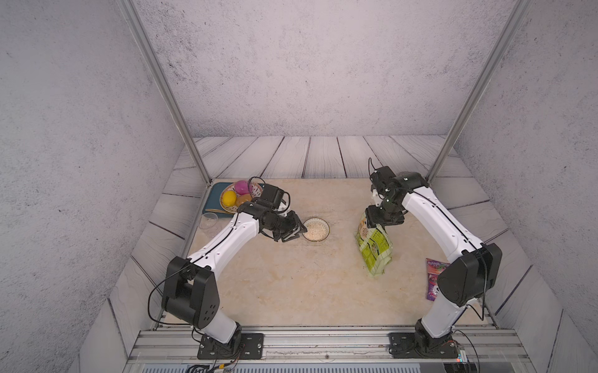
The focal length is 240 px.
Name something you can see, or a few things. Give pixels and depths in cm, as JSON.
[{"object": "patterned fruit plate", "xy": [256, 186], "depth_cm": 116.2}, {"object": "aluminium base rail", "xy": [281, 345], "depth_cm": 75.8}, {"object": "magenta toy fruit", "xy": [241, 187], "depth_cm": 111.7}, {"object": "teal placemat", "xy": [212, 201], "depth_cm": 113.7}, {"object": "yellow toy lemon", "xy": [229, 197], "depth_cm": 109.4}, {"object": "clear drinking glass", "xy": [207, 220], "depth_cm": 103.0}]
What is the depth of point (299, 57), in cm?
83.6
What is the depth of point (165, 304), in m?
0.46
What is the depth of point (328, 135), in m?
1.08
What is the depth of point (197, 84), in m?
0.90
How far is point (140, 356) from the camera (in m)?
0.73
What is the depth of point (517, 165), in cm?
75.4
